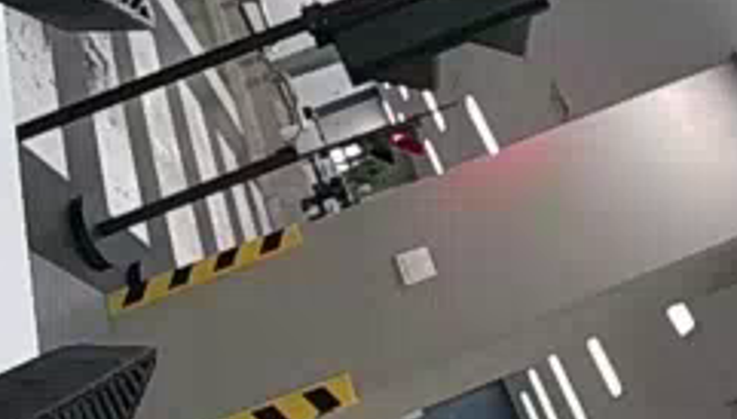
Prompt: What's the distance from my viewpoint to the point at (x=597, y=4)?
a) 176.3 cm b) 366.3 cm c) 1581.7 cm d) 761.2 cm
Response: b)

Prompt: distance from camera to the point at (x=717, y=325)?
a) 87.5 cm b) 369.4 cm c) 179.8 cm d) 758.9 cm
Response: b)

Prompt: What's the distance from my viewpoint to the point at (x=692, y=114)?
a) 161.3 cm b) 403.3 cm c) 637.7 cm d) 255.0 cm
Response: d)

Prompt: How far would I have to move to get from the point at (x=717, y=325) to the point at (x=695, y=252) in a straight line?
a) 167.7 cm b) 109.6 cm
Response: a)

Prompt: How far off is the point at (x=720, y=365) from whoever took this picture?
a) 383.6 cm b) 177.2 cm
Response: a)

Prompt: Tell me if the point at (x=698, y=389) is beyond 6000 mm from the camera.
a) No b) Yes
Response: a)

